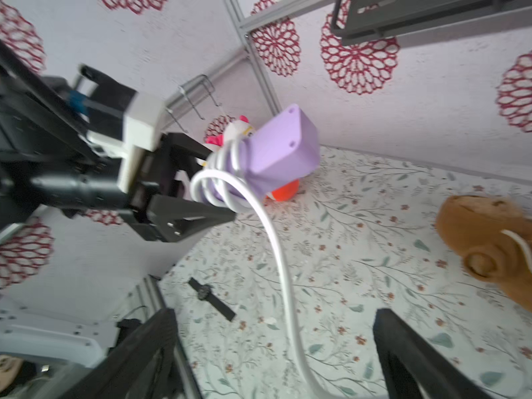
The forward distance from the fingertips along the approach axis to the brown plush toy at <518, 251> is 18.3 cm.
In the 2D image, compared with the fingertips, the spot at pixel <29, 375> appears lower.
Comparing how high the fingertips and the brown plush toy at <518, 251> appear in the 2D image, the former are lower.
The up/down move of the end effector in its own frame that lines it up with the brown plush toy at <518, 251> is 11.5 cm down.
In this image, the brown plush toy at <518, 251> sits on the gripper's right.
